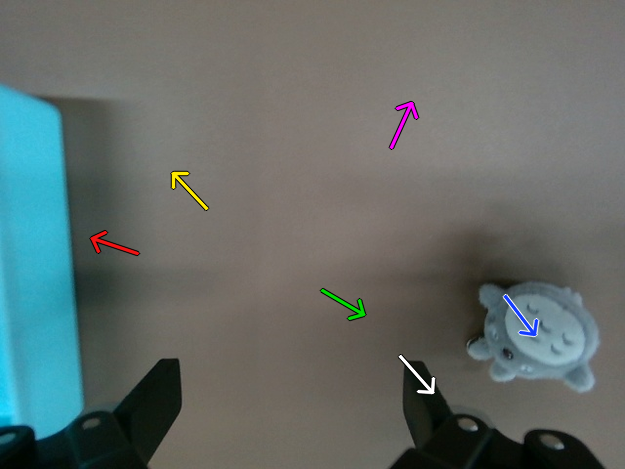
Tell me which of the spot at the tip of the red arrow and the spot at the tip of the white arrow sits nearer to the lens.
The spot at the tip of the white arrow.
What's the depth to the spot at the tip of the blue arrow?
~34.2 cm.
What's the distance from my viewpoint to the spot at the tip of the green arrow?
~38.6 cm.
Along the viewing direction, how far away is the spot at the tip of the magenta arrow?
~34.7 cm.
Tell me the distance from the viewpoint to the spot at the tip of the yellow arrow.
~34.1 cm.
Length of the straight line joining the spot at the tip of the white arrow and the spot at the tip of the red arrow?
~33.2 cm.
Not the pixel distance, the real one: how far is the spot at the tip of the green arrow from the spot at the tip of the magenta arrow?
~20.9 cm.
